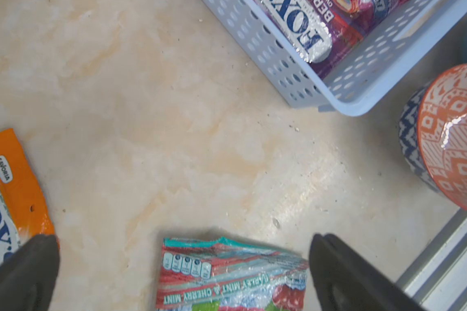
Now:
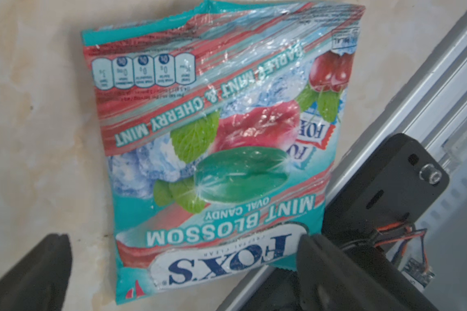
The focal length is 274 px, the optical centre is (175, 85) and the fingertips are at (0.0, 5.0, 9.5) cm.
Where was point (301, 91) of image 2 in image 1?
[268, 304]
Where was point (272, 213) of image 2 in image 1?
out of view
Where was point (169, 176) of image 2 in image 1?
out of view
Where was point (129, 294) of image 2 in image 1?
out of view
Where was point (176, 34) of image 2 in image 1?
[205, 250]
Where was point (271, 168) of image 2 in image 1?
out of view
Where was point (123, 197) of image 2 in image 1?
out of view
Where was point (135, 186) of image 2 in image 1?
out of view
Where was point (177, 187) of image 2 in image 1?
out of view
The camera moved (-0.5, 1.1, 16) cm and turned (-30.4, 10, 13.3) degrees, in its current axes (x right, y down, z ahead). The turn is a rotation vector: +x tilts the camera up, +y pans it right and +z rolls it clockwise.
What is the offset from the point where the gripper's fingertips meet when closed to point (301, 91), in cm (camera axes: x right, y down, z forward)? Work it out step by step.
Match in image 1: (268, 304)
Lens distortion: small
With the camera's turn undone = (268, 304) rotated by (30.4, -10, -13.3) degrees = (226, 106)
Parallax in x = 226 - 301 = -75 px
Pixels from centre = 226 - 175 = 51 px
Depth = (focal length * move right - pixels from centre * move ahead) / parallax = (274 * (-0.5) - 51 * 16) / (-75) = (-137 - 816) / (-75) = -953 / (-75) = 12.7 cm
Right of the camera = (x - centre x) * depth / focal length = (301 - 175) * 12.7 / 274 = 5.8 cm
Down from the camera = (y - centre y) * depth / focal length = (91 - 85) * 12.7 / 274 = 0.3 cm
Offset = (right, down, depth) - fingertips = (5.8, 0.3, 12.7) - (0.0, 5.0, 9.5) = (5.8, -4.7, 3.2) cm
Between the fingers? no
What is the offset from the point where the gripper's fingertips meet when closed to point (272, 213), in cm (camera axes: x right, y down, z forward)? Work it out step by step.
Match in image 1: out of view, so can't triangulate
Depth by eye ~ 14.5 cm
Right of the camera ~ 5.1 cm
Down from the camera ~ 6.3 cm
Offset = (right, down, depth) - fingertips = (5.1, 6.3, 14.5) - (0.0, 5.0, 9.5) = (5.1, 1.3, 5.0) cm
Between the fingers? no
